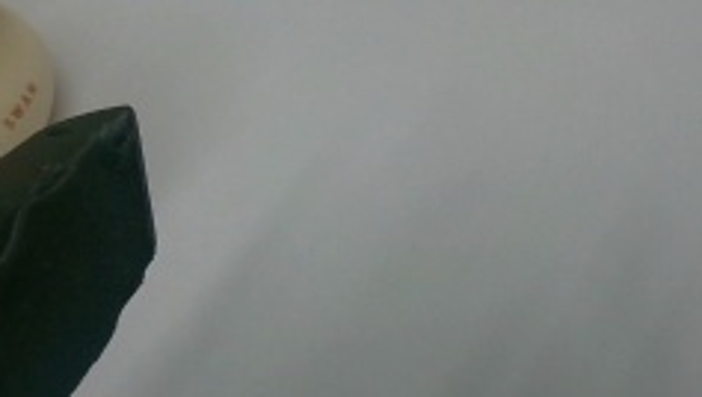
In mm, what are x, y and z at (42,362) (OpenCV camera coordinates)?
(-33, 18, 73)

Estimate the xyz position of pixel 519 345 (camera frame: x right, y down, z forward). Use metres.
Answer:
(0.038, 0.033, 0.143)

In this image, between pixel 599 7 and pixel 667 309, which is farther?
pixel 599 7

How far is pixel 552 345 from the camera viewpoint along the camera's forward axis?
14.2cm

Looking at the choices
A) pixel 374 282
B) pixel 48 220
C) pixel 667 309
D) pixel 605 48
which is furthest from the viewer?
pixel 605 48

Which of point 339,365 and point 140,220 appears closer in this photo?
point 140,220

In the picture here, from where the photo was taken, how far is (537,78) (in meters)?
0.185

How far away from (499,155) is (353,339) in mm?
63

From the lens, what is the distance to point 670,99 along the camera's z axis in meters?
0.170

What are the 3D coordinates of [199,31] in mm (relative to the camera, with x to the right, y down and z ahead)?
(-53, -60, 230)

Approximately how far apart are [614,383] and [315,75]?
125mm

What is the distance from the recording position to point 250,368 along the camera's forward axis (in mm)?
155

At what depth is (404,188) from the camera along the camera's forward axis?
17.4 centimetres

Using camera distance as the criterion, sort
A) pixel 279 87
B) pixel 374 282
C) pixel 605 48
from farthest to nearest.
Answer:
pixel 279 87, pixel 605 48, pixel 374 282

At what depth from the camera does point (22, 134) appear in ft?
0.646

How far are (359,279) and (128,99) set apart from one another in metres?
0.109

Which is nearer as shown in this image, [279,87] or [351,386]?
[351,386]

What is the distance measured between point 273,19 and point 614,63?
116mm

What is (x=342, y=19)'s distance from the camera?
8.57 inches

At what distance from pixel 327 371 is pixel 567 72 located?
0.355ft

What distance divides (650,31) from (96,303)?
6.76 inches

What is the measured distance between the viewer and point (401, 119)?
7.38 inches

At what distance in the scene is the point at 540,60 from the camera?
188 mm
